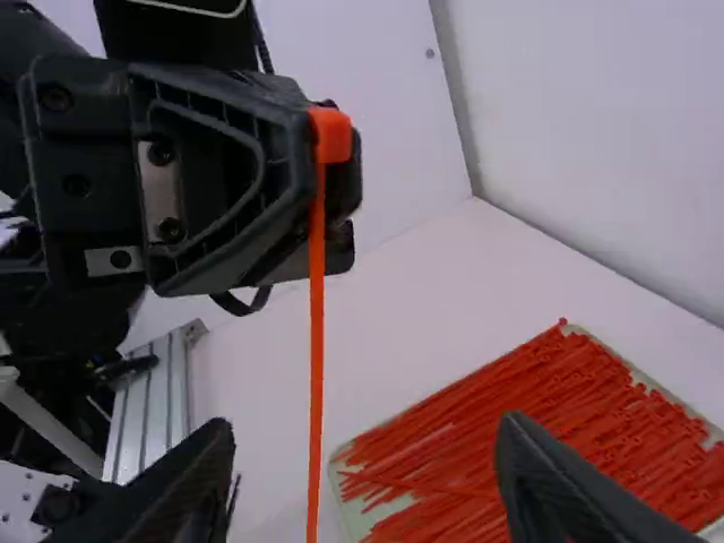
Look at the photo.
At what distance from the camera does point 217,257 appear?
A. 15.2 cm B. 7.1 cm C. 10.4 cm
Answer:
C.
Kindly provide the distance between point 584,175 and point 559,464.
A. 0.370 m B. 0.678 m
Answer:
B.
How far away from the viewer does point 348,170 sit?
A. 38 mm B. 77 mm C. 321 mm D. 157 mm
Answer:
B.
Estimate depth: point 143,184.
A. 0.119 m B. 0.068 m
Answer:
A.
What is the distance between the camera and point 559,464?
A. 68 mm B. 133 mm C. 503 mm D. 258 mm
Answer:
A.
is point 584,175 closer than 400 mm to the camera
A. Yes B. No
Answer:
B.
